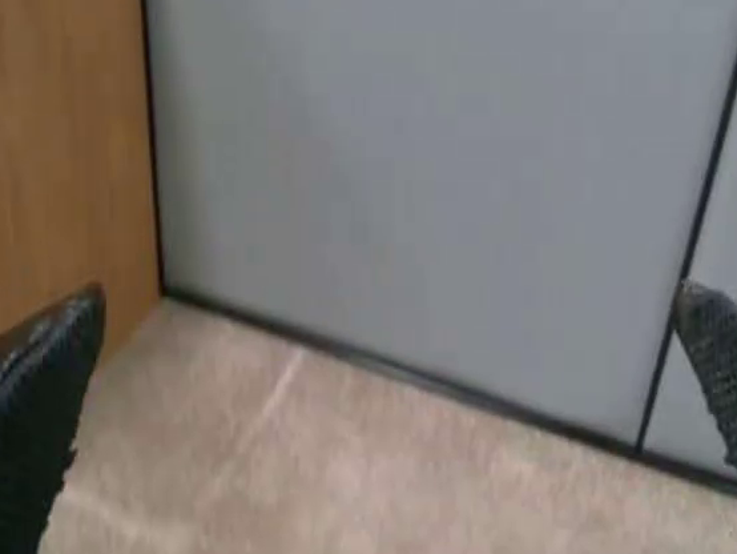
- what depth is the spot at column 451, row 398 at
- The depth of the spot at column 451, row 398 is 696 mm.
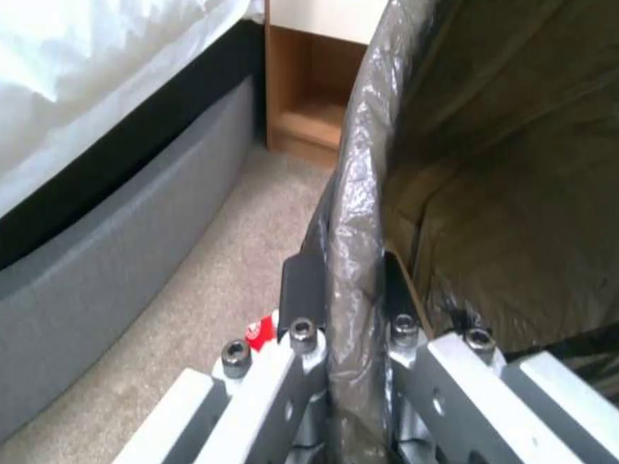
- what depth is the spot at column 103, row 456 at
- The depth of the spot at column 103, row 456 is 496 mm.
